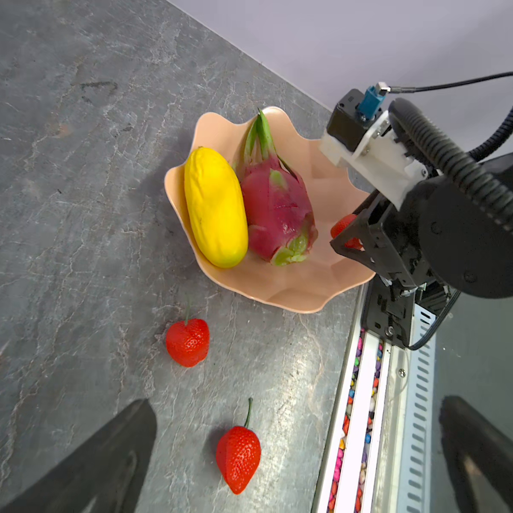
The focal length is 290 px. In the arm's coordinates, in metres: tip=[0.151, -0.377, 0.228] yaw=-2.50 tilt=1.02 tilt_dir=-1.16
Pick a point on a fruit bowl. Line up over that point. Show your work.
Fruit bowl: at (299, 287)
Spot straight below the gripper: (205, 425)
Offset right in the picture ≈ 0.081 m
Offset up in the picture ≈ 0.125 m
Picture right, in the arm's axes = (cos(yaw), sin(yaw)) = (cos(-2.50), sin(-2.50)) = (-0.801, -0.598)
Picture up, in the arm's axes = (-sin(yaw), cos(yaw)) = (0.598, -0.801)
Move = offset right × picture right + offset up × picture up = 0.081 × (-0.801, -0.598) + 0.125 × (0.598, -0.801) = (0.010, -0.149) m
New position = tip + move = (0.151, -0.377) + (0.010, -0.149) = (0.161, -0.526) m
Distance to move = √(0.010² + (-0.149)²) = 0.149 m
Lined up before the move (within 0.02 m)? 0.149 ≥ 0.02, so no
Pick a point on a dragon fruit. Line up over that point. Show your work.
Dragon fruit: at (273, 189)
Spot straight below the gripper: (205, 425)
Offset right in the picture ≈ 0.028 m
Offset up in the picture ≈ 0.191 m
Picture right, in the arm's axes = (cos(yaw), sin(yaw)) = (cos(-2.50), sin(-2.50)) = (-0.801, -0.598)
Picture up, in the arm's axes = (-sin(yaw), cos(yaw)) = (0.598, -0.801)
Move = offset right × picture right + offset up × picture up = 0.028 × (-0.801, -0.598) + 0.191 × (0.598, -0.801) = (0.092, -0.170) m
New position = tip + move = (0.151, -0.377) + (0.092, -0.170) = (0.243, -0.547) m
Distance to move = √(0.092² + (-0.170)²) = 0.193 m
Lined up before the move (within 0.02 m)? 0.193 ≥ 0.02, so no
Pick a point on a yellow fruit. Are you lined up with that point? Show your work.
Yellow fruit: at (210, 180)
Spot straight below the gripper: (205, 425)
Offset right in the picture ≈ -0.032 m
Offset up in the picture ≈ 0.179 m
Picture right, in the arm's axes = (cos(yaw), sin(yaw)) = (cos(-2.50), sin(-2.50)) = (-0.801, -0.598)
Picture up, in the arm's axes = (-sin(yaw), cos(yaw)) = (0.598, -0.801)
Move = offset right × picture right + offset up × picture up = -0.032 × (-0.801, -0.598) + 0.179 × (0.598, -0.801) = (0.133, -0.124) m
New position = tip + move = (0.151, -0.377) + (0.133, -0.124) = (0.284, -0.501) m
Distance to move = √(0.133² + (-0.124)²) = 0.182 m
Lined up (within 0.02 m)? 0.182 ≥ 0.02, so no
